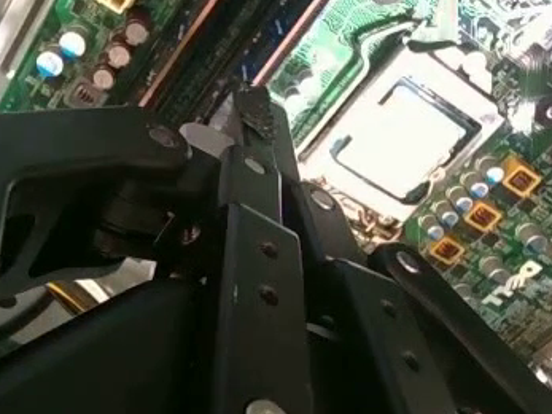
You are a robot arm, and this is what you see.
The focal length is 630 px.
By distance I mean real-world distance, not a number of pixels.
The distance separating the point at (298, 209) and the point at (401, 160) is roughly 10 cm.
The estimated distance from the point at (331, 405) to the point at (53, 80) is 15 cm.
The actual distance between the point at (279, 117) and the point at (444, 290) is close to 6 cm.
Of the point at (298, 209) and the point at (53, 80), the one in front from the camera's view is the point at (298, 209).
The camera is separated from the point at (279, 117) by 16 cm.
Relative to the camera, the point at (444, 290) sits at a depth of 12 cm.
